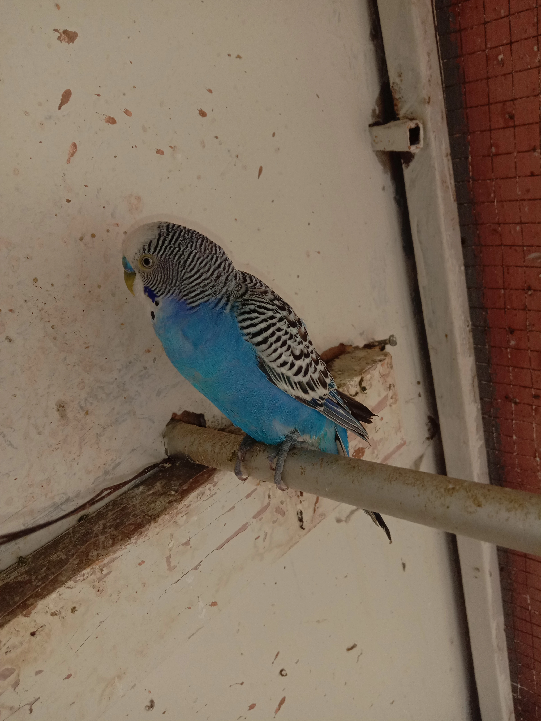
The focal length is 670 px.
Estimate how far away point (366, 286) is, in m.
0.409
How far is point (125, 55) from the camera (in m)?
0.276
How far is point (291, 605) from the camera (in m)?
0.371
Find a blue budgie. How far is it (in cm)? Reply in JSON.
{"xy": [239, 345], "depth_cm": 27.4}
